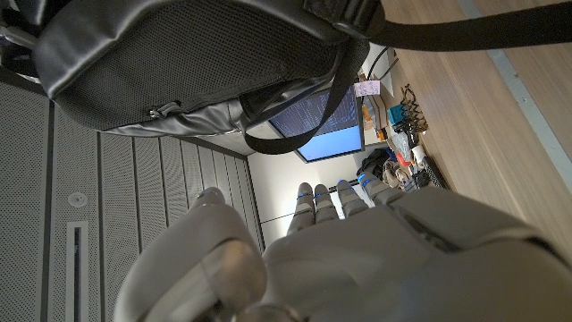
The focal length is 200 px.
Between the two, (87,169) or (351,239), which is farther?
(87,169)

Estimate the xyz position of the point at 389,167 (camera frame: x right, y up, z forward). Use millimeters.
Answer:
(654, 19, 1266)

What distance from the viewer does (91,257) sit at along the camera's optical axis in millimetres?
1045

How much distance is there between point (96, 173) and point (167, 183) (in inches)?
17.60

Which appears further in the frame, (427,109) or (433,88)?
(427,109)

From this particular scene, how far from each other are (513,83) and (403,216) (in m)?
0.281

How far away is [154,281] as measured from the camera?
2.08 inches

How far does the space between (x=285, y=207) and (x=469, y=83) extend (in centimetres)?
236.8

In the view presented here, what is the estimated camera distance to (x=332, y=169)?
2.474m

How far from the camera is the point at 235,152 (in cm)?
263.4

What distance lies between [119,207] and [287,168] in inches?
70.14

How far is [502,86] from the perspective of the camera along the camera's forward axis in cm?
23.7

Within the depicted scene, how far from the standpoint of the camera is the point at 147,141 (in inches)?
60.24

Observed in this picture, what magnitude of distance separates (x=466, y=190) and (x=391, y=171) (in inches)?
35.31

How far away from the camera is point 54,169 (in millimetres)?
1023

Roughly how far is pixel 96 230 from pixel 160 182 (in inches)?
19.25

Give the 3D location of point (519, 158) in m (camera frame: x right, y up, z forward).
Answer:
(0.289, 0.014, 0.246)

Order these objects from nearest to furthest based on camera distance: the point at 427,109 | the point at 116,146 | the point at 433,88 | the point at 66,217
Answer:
the point at 433,88, the point at 427,109, the point at 66,217, the point at 116,146

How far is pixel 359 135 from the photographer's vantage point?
0.981m

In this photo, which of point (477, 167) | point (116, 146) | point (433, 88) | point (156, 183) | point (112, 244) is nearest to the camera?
point (477, 167)

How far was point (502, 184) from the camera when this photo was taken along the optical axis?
0.292 meters

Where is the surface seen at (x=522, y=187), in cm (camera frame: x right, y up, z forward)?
(30.4, -1.9, 25.6)

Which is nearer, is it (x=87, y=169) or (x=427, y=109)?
(x=427, y=109)
